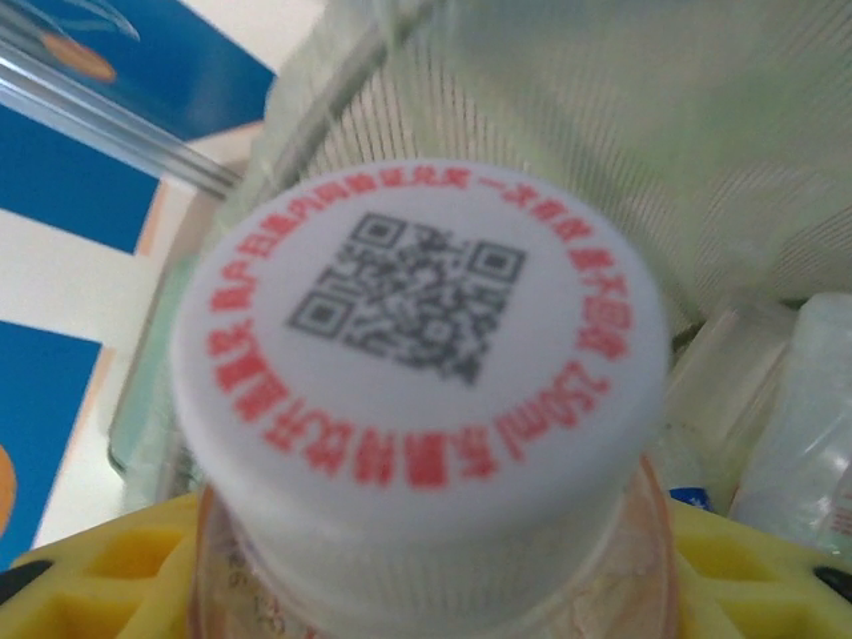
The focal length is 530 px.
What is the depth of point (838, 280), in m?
0.223
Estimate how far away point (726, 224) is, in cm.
21.1
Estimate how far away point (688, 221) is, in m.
0.212
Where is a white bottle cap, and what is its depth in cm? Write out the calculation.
Location: (421, 346)
Edges: (228, 506), (640, 261)
Size in the image = √((640 − 228)² + (506 − 261)²) = 479 px
True size ≈ 5.4 cm
Distance = focal length × true size / size in the image = 530 × 5.4 / 479 = 6.0 cm
